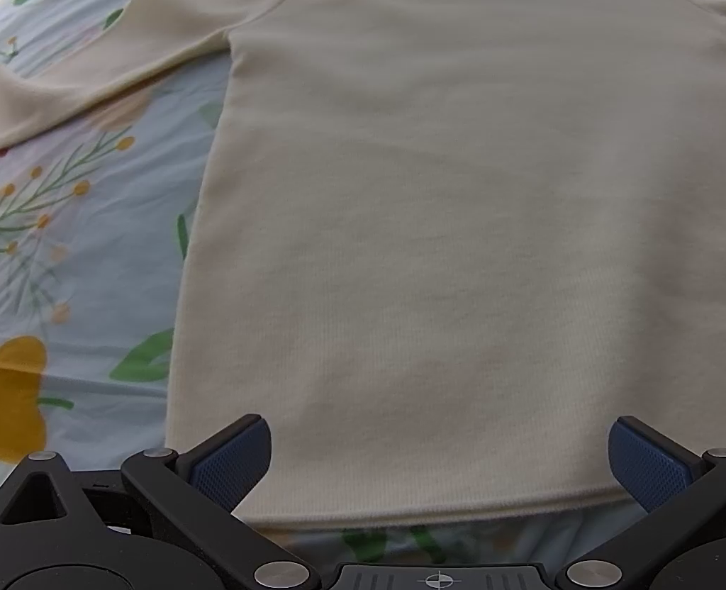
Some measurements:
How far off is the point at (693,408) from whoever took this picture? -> That's 19.8 cm.
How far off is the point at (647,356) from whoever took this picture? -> That's 20.8 cm.
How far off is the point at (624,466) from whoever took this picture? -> That's 12.0 cm.
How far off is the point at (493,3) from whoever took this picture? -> That's 34.1 cm.
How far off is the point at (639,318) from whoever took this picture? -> That's 21.4 cm.
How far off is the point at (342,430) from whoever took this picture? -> That's 21.6 cm.
